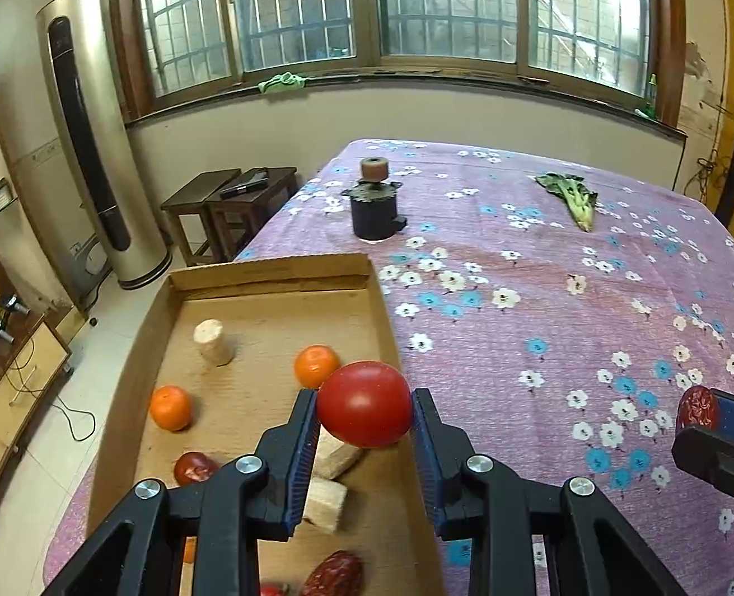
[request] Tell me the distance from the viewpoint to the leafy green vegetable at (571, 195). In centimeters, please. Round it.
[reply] 48 cm
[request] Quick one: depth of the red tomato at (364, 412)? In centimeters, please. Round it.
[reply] 10 cm
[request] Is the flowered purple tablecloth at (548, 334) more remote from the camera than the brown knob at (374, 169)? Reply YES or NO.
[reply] NO
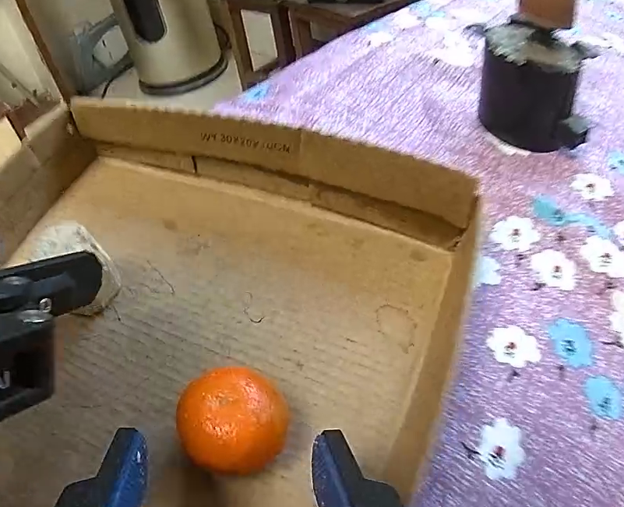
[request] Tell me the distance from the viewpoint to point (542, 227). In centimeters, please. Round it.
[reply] 21 cm
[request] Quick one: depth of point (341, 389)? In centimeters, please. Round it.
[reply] 16 cm
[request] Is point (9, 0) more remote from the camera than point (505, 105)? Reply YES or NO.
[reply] YES
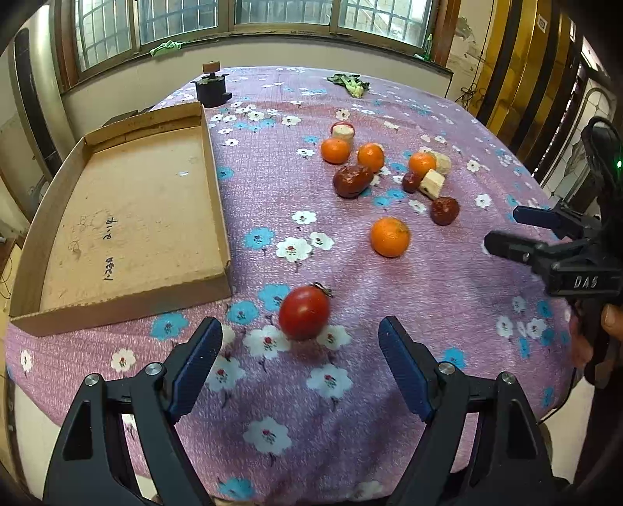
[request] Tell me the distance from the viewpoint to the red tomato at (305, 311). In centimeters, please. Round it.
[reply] 13 cm
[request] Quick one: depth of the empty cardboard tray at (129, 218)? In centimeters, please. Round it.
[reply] 18 cm
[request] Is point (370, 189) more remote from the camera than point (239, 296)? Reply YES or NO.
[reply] YES
